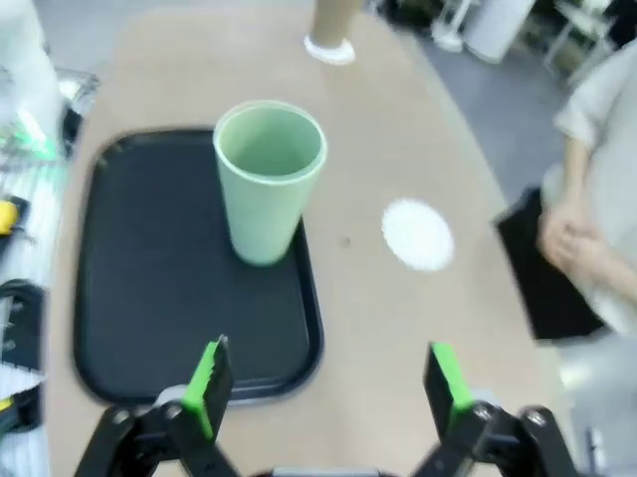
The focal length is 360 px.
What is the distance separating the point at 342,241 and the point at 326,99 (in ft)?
0.847

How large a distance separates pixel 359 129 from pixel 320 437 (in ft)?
1.391

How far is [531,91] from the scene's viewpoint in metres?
2.477

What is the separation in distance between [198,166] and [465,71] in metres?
2.573

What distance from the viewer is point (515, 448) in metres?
0.081

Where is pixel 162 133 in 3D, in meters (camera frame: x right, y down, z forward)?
(-0.213, -0.158, 0.434)

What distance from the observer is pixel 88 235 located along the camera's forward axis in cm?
35.8

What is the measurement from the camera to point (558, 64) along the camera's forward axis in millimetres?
3019

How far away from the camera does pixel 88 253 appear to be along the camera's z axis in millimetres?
349

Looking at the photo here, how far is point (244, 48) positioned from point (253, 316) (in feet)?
1.590

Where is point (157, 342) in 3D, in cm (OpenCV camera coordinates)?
(-16.3, 9.1, 32.7)

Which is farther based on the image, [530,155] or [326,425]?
[530,155]

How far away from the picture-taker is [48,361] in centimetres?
28.8

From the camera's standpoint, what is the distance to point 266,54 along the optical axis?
56.9cm

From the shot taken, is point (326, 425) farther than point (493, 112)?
No

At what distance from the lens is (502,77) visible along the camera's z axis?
2.444 metres

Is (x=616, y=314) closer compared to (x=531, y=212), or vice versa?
(x=616, y=314)

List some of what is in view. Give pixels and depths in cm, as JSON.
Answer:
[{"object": "upright mint cup", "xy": [270, 183], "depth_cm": 24.9}, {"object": "tray", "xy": [130, 329], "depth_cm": 32.6}]
